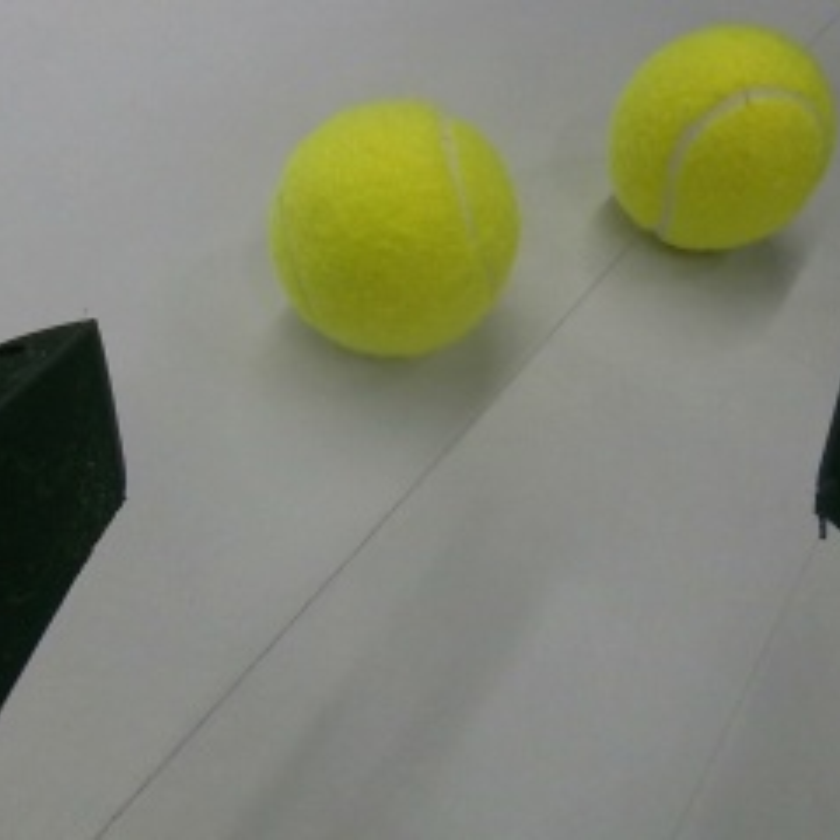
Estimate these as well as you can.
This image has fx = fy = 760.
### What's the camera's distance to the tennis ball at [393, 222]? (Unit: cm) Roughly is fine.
18 cm

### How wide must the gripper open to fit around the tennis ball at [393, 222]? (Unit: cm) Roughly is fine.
6 cm

